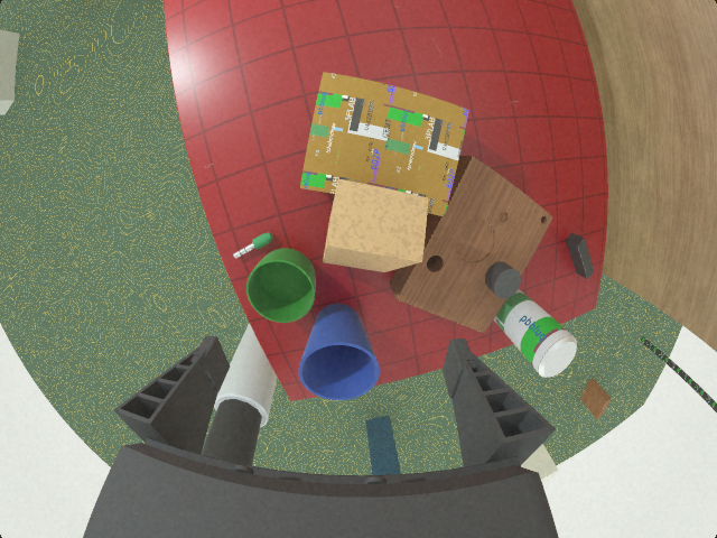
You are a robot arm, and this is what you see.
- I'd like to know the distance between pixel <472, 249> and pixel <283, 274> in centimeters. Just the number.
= 20.5
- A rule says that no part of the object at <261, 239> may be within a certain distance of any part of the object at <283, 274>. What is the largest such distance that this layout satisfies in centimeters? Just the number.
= 0.9
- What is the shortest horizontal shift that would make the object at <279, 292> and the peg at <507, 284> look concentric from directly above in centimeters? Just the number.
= 23.3
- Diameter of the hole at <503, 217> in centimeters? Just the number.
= 1.2
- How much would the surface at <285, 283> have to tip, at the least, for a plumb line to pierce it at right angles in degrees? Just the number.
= 0
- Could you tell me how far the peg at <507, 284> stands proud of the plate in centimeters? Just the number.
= 2.2
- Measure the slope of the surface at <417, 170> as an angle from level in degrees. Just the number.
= 0
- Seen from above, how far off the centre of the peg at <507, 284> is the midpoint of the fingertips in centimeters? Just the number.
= 18.1
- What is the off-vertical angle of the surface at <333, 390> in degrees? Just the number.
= 8
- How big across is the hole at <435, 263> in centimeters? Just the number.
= 1.8
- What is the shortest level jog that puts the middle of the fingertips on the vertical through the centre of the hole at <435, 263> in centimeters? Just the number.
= 10.2
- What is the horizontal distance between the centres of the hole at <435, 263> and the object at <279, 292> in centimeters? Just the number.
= 15.7
